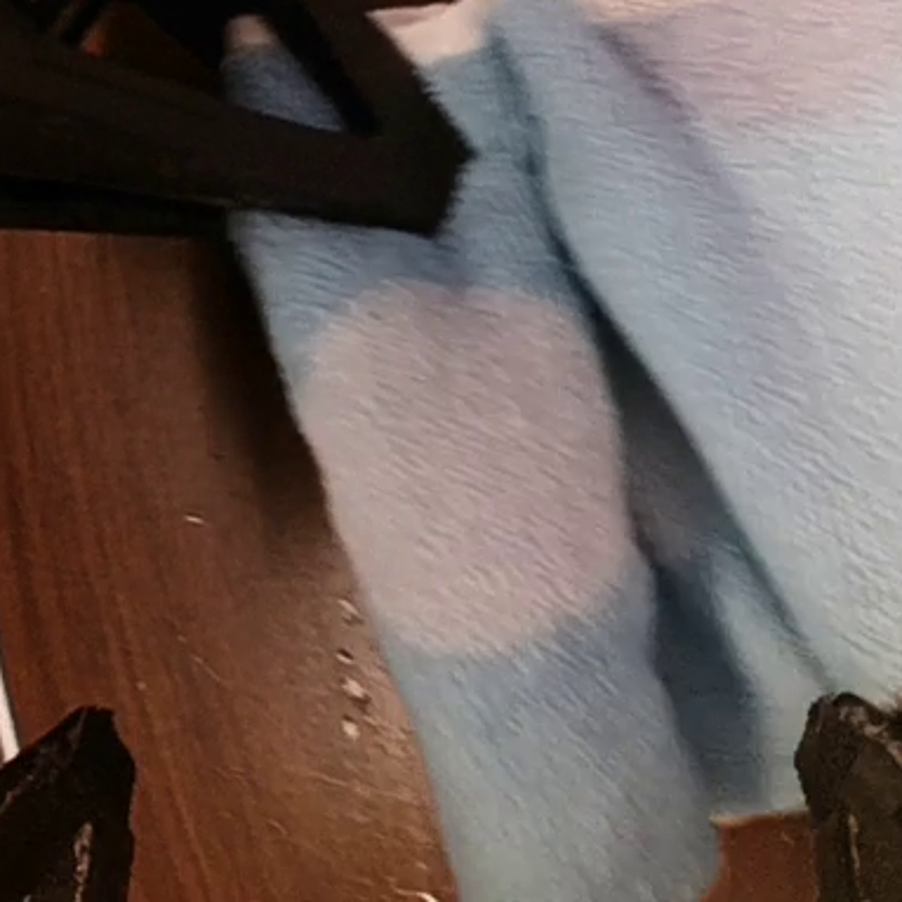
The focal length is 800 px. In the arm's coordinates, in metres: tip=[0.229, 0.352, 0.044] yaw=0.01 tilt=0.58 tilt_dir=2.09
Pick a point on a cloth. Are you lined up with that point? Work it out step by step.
Cloth: pixel (778, 387)
Where the gripper would land: (469, 762)
Gap right in the image ~ 0.038 m
Gap up in the image ~ 0.047 m
Image right, in the arm's axes = (cos(yaw), sin(yaw)) = (cos(0.01), sin(0.01)) = (1.000, 0.010)
Image up, in the arm's axes = (-sin(yaw), cos(yaw)) = (-0.010, 1.000)
Move = gap right * image right + gap up * image up = 0.038 * (1.000, 0.010) + 0.047 * (-0.010, 1.000) = (0.038, 0.047) m
Target = tip + move = (0.229, 0.352) + (0.038, 0.047) = (0.267, 0.399) m
Distance to move = sqrt(0.038**2 + 0.047**2) = 0.060 m
Lined up (within 0.02 m)? 0.060 >= 0.02, so no
